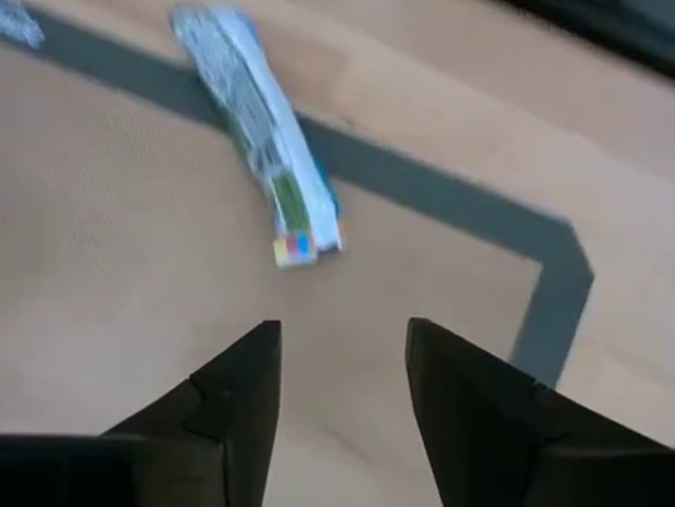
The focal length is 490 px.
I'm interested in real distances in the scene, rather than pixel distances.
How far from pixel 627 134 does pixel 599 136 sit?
1.5cm

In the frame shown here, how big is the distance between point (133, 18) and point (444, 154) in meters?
0.176

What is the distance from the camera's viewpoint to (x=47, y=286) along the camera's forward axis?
221 millimetres

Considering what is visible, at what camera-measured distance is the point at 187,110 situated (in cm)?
24.1

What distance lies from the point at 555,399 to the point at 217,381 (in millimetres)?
50

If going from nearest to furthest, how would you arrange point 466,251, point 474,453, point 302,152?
point 474,453 < point 302,152 < point 466,251

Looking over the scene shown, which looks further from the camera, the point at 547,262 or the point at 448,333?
the point at 547,262

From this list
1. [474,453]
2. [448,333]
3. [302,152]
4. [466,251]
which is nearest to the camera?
[474,453]

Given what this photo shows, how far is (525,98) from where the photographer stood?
0.856 feet

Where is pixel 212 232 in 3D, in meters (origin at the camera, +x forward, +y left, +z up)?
(0.233, 0.061, 0.010)

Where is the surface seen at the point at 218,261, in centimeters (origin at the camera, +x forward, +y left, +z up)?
(23.1, 5.8, -0.4)

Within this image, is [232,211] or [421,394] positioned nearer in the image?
[421,394]

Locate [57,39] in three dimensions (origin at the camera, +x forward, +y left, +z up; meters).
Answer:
(0.241, 0.146, 0.111)

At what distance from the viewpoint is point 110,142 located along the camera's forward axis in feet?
0.770

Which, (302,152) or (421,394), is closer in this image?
(421,394)

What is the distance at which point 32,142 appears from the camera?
23.1 cm

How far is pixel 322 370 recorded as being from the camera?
0.227 m

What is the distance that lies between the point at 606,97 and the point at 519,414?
0.250 meters

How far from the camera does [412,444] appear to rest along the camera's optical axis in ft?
0.741

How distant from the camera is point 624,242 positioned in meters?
0.252

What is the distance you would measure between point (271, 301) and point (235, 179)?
63 millimetres

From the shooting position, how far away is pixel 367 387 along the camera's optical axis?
228mm

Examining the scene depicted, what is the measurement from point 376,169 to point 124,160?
0.126 m
